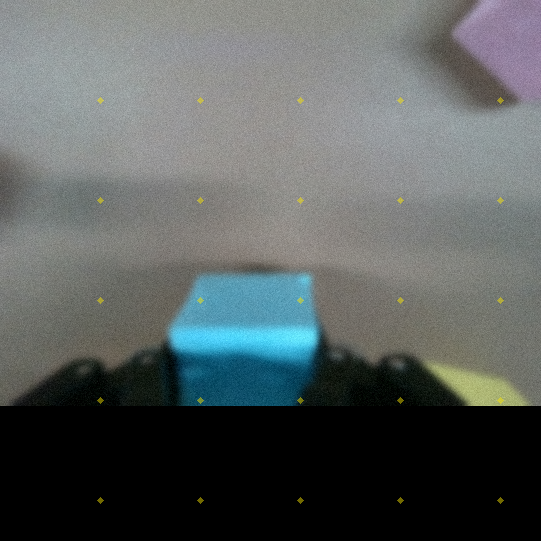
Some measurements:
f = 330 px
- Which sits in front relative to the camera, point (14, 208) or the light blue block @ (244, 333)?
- The light blue block @ (244, 333) sits closer.
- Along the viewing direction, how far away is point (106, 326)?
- About 219 mm.
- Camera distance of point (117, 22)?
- That's 189 mm.
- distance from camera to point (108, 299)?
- 216 mm from the camera.
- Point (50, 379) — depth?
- Roughly 102 mm from the viewpoint.
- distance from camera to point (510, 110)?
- Roughly 192 mm.
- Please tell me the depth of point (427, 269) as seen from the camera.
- Close to 208 mm.
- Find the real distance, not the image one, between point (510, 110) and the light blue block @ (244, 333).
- Somewhere around 197 mm.
